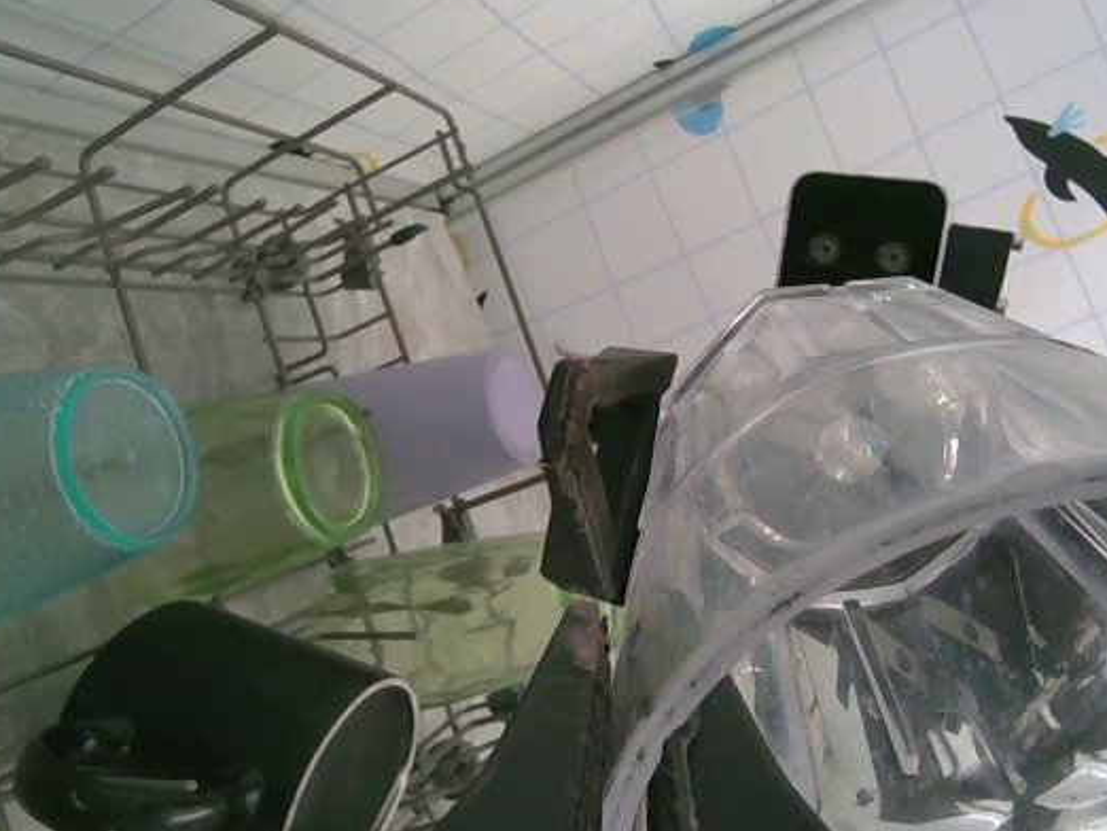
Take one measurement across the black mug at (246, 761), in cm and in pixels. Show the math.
Actual size: about 12.2 cm
Edges: (71, 696), (391, 816)
Size in the image = sqrt((391 - 71)^2 + (816 - 696)^2) = 342 px
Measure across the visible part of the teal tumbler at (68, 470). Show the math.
Actual size: about 6.0 cm
Edges: (68, 374), (68, 588)
Size in the image = 588 - 374 = 214 px
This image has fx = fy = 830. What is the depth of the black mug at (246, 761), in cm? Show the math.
Depth = focal length * actual size / size in the image = 830 * 12.2 / 342 = 29.6 cm
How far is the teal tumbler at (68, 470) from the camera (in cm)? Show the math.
Depth = focal length * actual size / size in the image = 830 * 6.0 / 214 = 23.3 cm
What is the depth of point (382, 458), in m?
0.401
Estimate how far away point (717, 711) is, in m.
0.068
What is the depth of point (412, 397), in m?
0.395
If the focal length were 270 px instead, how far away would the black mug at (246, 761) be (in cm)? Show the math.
Depth = focal length * actual size / size in the image = 270 * 12.2 / 342 = 9.6 cm
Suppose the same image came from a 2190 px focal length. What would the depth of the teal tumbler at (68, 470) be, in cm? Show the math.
Depth = focal length * actual size / size in the image = 2190 * 6.0 / 214 = 61.4 cm
